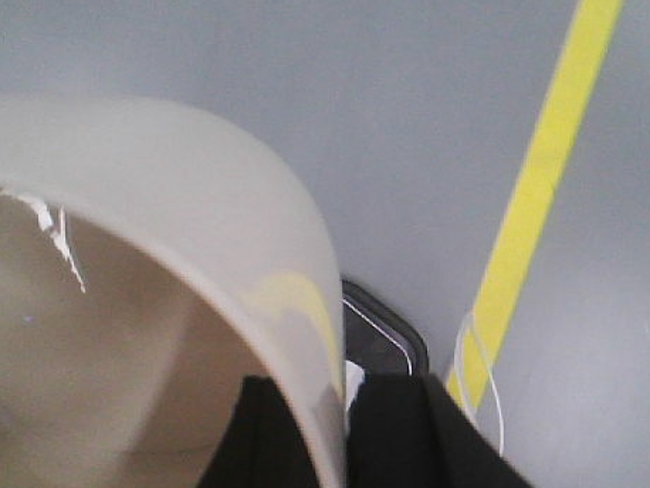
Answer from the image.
Q: From the camera's point of view, which is nearer: the spot at (215, 395) or the white bin at (127, 202)?
A: The white bin at (127, 202)
Q: how far away is the spot at (232, 53) from the camera in this shot
A: Approximately 1078 mm
Q: Tell me the distance between the camera and the spot at (599, 419).
A: Approximately 1018 mm
Q: Distance of the spot at (104, 200) from the lens?
A: Approximately 89 mm
Q: Guess how far the spot at (548, 322) is from the lens.
A: Approximately 1042 mm
Q: what depth is the spot at (433, 53) at
A: Approximately 1049 mm
Q: More than 2400 mm between the camera and the spot at (586, 257)? Answer yes or no.
A: No
Q: Judging from the image, how far is the spot at (104, 200) from the white bin at (127, 202)?
A: Approximately 4 mm
